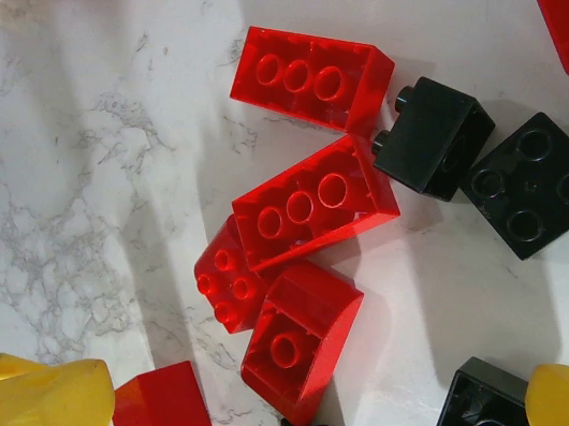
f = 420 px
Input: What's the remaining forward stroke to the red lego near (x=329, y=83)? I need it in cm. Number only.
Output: 10.0
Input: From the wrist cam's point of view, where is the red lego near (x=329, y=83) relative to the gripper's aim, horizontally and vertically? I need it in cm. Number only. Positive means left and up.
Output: [-0.3, 5.2]
